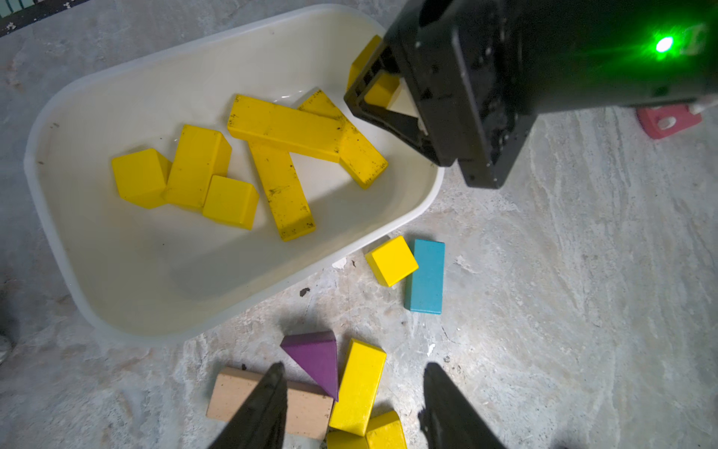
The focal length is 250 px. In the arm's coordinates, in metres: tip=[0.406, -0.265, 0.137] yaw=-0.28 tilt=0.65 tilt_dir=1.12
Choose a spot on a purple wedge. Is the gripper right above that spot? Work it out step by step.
Purple wedge: pixel (316, 358)
Where the gripper would land: (335, 317)
Error right in the picture: about -0.015 m
Error up in the picture: about -0.022 m
Picture right, in the arm's axes = (cos(yaw), sin(yaw)) = (cos(-0.28), sin(-0.28)) = (0.961, -0.276)
Picture up, in the arm's axes = (-sin(yaw), cos(yaw)) = (0.276, 0.961)
Move = error right * picture right + error up * picture up = -0.015 * (0.961, -0.276) + (-0.022) * (0.276, 0.961) = (-0.020, -0.017) m
Target = tip + move = (0.406, -0.265) + (-0.020, -0.017) = (0.386, -0.282) m
Length of the move = sqrt((-0.020)^2 + (-0.017)^2) = 0.026 m
Lined up (within 0.02 m)? 0.026 >= 0.02, so no
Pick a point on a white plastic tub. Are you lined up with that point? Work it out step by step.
White plastic tub: pixel (156, 272)
Where the gripper would land: (335, 317)
Error right in the picture: about -0.142 m
Error up in the picture: about 0.037 m
Picture right, in the arm's axes = (cos(yaw), sin(yaw)) = (cos(-0.28), sin(-0.28)) = (0.961, -0.276)
Picture up, in the arm's axes = (-sin(yaw), cos(yaw)) = (0.276, 0.961)
Move = error right * picture right + error up * picture up = -0.142 * (0.961, -0.276) + 0.037 * (0.276, 0.961) = (-0.126, 0.075) m
Target = tip + move = (0.406, -0.265) + (-0.126, 0.075) = (0.280, -0.190) m
Length of the move = sqrt((-0.126)^2 + 0.075^2) = 0.147 m
Lined up (within 0.02 m)? 0.147 >= 0.02, so no
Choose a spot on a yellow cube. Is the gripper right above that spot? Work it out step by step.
Yellow cube: pixel (391, 260)
Where the gripper would land: (335, 317)
Error right in the picture: about 0.043 m
Error up in the picture: about 0.045 m
Picture right, in the arm's axes = (cos(yaw), sin(yaw)) = (cos(-0.28), sin(-0.28)) = (0.961, -0.276)
Picture up, in the arm's axes = (-sin(yaw), cos(yaw)) = (0.276, 0.961)
Move = error right * picture right + error up * picture up = 0.043 * (0.961, -0.276) + 0.045 * (0.276, 0.961) = (0.054, 0.031) m
Target = tip + move = (0.406, -0.265) + (0.054, 0.031) = (0.460, -0.234) m
Length of the move = sqrt(0.054^2 + 0.031^2) = 0.062 m
Lined up (within 0.02 m)? 0.062 >= 0.02, so no
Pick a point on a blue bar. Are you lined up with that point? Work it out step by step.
Blue bar: pixel (425, 275)
Where the gripper would land: (335, 317)
Error right in the picture: about 0.077 m
Error up in the picture: about 0.034 m
Picture right, in the arm's axes = (cos(yaw), sin(yaw)) = (cos(-0.28), sin(-0.28)) = (0.961, -0.276)
Picture up, in the arm's axes = (-sin(yaw), cos(yaw)) = (0.276, 0.961)
Move = error right * picture right + error up * picture up = 0.077 * (0.961, -0.276) + 0.034 * (0.276, 0.961) = (0.083, 0.011) m
Target = tip + move = (0.406, -0.265) + (0.083, 0.011) = (0.489, -0.254) m
Length of the move = sqrt(0.083^2 + 0.011^2) = 0.084 m
Lined up (within 0.02 m)? 0.084 >= 0.02, so no
